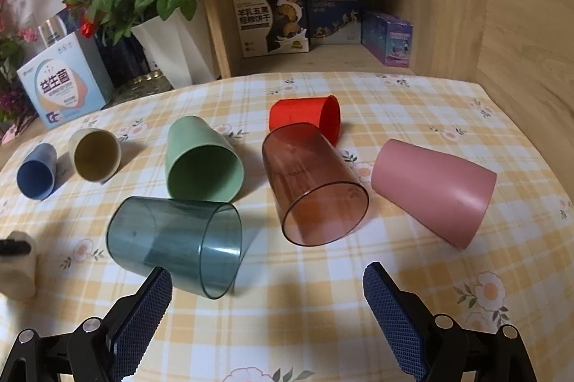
What's the actual width across the brown cup located at (x=320, y=199)? (Unit: inches) Round it.
-> 2 inches
Longest side of the brown cup located at (x=320, y=199) — how long?
Options: 6 inches | 10 inches | 4 inches
-> 4 inches
Report the point-to-point distance between the green cup located at (x=204, y=169) and the beige cup located at (x=93, y=149).
Options: 3 inches | 7 inches
-> 7 inches
